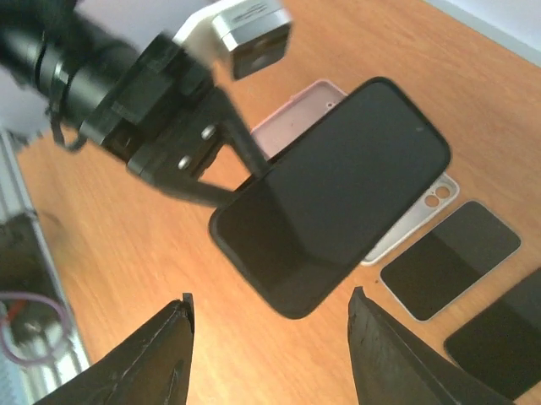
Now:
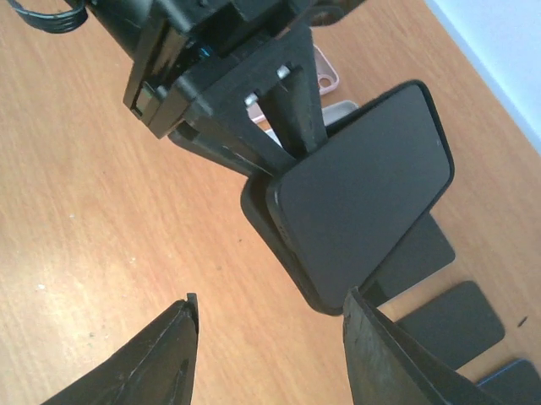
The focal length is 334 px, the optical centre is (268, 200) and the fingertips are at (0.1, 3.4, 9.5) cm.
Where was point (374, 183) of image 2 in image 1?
[335, 189]
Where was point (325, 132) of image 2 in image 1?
[267, 161]
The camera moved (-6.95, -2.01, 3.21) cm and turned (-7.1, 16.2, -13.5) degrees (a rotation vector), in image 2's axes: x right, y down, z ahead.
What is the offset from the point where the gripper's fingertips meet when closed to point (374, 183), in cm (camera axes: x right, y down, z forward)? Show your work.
Match in image 1: (335, 189)
Lens distortion: small
Corrected for the turn = (335, 189) rotated by (7.1, -16.2, 13.5) degrees = (246, 153)
Shift in x = 246 - 374 = -128 px
Pixels from centre = 246 - 268 = -22 px
Depth = (focal length * move right - pixels from centre * move ahead) / shift = (334 * (-6.95) - (-22) * 3.21) / (-128) = (-2321.3 - (-70.62)) / (-128) = -2250.68 / (-128) = 17.6 cm
Right of the camera = (x - centre x) * depth / focal length = (374 - 268) * 17.6 / 334 = 5.6 cm
Down from the camera = (y - centre y) * depth / focal length = (183 - 200) * 17.6 / 334 = -0.9 cm
From the fingertips = (right, down, depth) - fingertips = (5.6, -0.9, 17.6) - (0.1, 3.4, 9.5) = (5.5, -4.3, 8.1) cm
Between the fingers? no
